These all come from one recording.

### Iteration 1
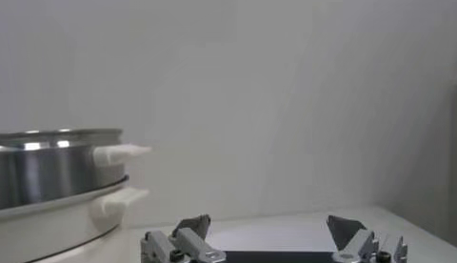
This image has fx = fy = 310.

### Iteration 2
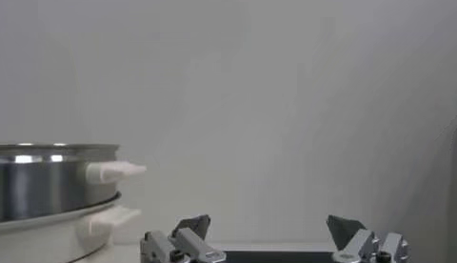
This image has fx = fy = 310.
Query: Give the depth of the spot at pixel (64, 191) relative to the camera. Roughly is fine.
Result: Depth: 0.35 metres.
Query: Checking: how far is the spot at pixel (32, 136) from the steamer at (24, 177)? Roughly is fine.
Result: Somewhere around 0.45 metres.
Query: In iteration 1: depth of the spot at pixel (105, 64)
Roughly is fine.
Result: I'd say 0.72 metres.
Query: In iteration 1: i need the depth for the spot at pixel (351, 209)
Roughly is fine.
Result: I'd estimate 0.71 metres.
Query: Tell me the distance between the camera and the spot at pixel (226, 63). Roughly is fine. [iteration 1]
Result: It's about 0.72 metres away.
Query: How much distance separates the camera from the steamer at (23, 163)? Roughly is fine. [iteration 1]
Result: Around 0.33 metres.
